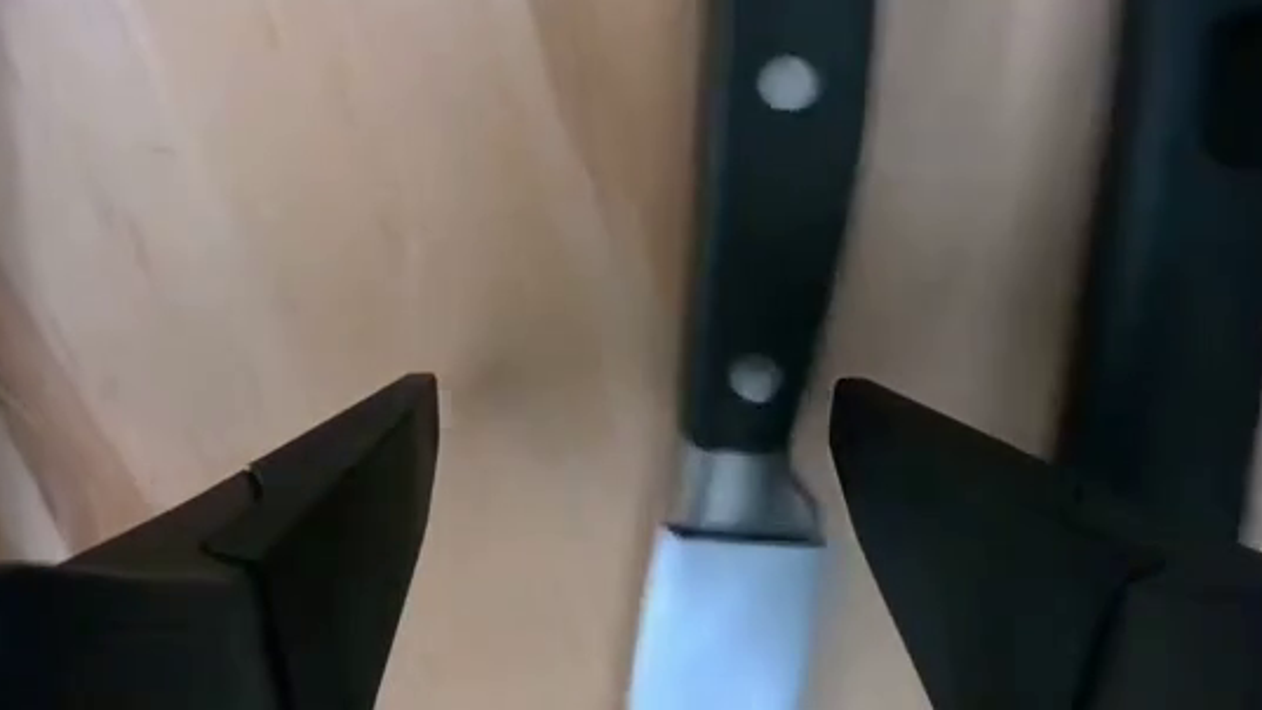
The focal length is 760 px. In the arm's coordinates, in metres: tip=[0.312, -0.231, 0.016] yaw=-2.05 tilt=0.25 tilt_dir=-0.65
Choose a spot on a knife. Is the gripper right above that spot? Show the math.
Knife: at (739, 546)
Going straight down, the gripper lands at: (635, 416)
Error right in the image ~ 0.014 m
Error up in the image ~ -0.016 m
Image right, in the arm's axes = (cos(yaw), sin(yaw)) = (cos(-2.05), sin(-2.05)) = (-0.461, -0.887)
Image up, in the arm's axes = (-sin(yaw), cos(yaw)) = (0.887, -0.461)
Move = error right * image right + error up * image up = 0.014 * (-0.461, -0.887) + (-0.016) * (0.887, -0.461) = (-0.021, -0.005) m
Goal = tip + move = (0.312, -0.231) + (-0.021, -0.005) = (0.291, -0.236) m
Distance to move = sqrt((-0.021)**2 + (-0.005)**2) = 0.022 m
Lined up (within 0.02 m)? 0.022 >= 0.02, so no
